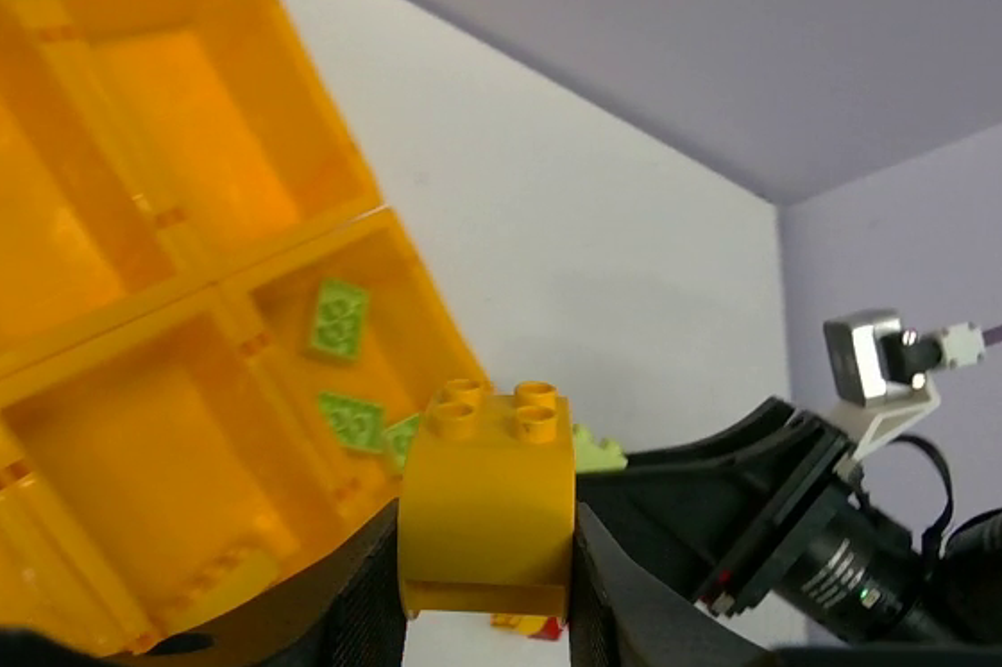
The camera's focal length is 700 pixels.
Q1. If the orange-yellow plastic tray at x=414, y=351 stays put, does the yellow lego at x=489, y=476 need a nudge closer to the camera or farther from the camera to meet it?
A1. farther

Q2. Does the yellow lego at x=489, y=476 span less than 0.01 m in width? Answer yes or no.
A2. no

